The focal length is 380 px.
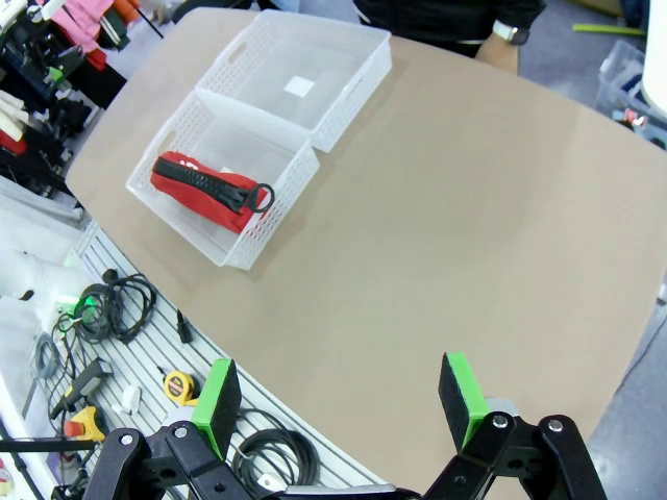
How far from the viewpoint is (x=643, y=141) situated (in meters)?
0.41

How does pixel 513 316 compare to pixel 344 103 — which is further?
pixel 344 103

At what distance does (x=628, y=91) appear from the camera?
1.24m

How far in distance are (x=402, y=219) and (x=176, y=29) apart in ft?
2.77

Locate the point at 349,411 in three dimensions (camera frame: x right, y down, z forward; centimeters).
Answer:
(2.0, 19.4, 44.9)

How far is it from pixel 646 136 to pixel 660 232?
0.73m

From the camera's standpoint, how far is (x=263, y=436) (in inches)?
23.28

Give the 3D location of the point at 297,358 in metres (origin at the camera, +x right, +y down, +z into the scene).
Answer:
(-0.048, 0.135, 0.490)

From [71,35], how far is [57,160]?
1392mm

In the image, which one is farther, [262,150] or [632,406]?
[632,406]

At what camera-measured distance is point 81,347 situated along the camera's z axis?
2.500 feet

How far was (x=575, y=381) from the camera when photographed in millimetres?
371

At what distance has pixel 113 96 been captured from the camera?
1.62 metres

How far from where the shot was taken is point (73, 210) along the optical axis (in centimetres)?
202.8

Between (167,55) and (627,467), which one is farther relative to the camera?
(627,467)

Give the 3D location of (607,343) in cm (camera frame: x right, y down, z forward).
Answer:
(33.3, 10.5, 36.9)

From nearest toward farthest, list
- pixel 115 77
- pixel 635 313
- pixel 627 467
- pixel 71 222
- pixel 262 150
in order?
pixel 635 313, pixel 262 150, pixel 627 467, pixel 115 77, pixel 71 222

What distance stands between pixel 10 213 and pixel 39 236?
21.4 centimetres

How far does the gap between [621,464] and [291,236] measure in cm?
140.0

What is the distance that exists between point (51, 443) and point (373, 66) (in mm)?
867

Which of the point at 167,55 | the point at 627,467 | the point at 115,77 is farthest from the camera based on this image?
the point at 115,77

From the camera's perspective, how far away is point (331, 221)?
1.737 feet

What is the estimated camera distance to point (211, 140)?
0.65 metres
